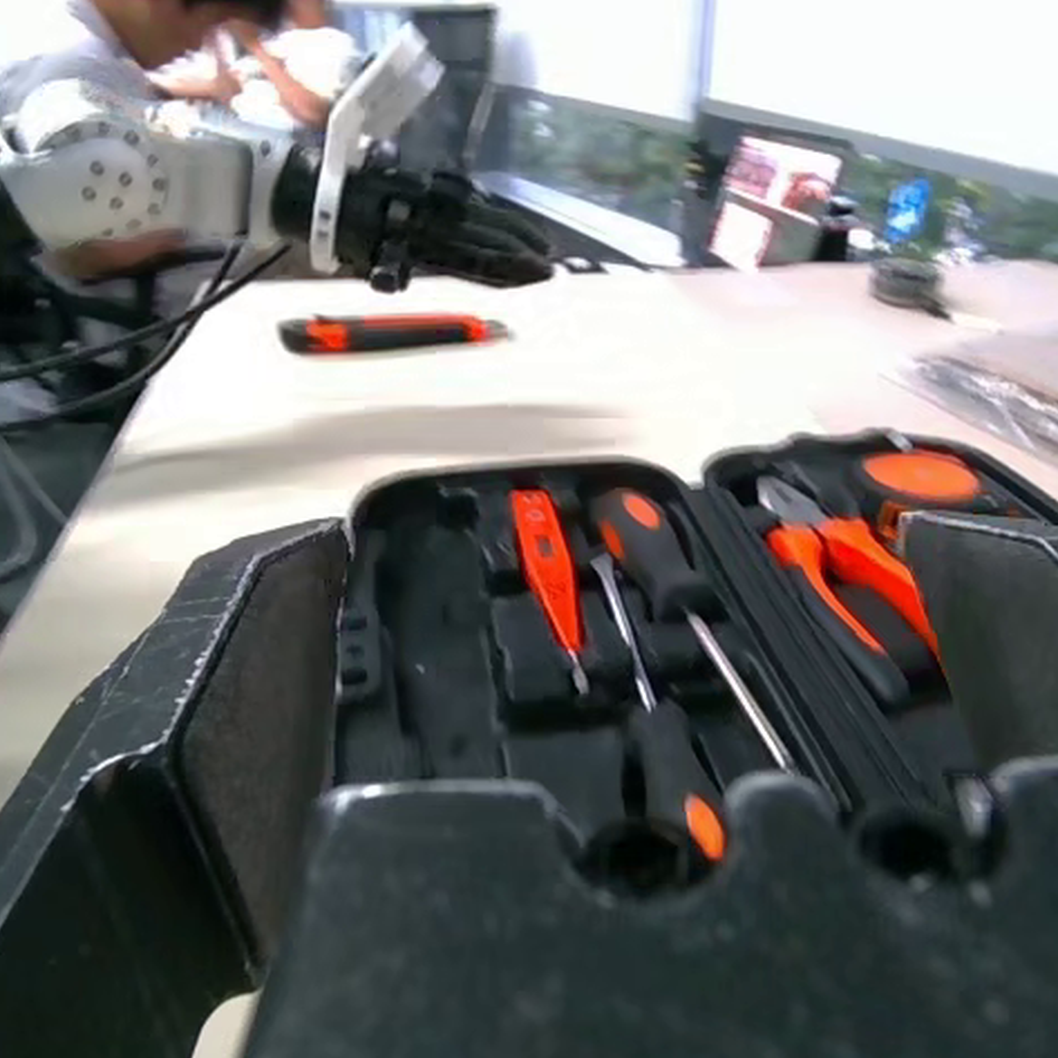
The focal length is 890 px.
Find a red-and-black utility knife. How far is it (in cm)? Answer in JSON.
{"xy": [388, 329], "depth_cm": 60.4}
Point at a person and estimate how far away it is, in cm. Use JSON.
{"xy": [153, 34], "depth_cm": 107.6}
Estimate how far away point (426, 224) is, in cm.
41.9
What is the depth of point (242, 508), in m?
0.405
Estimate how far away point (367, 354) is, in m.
0.596
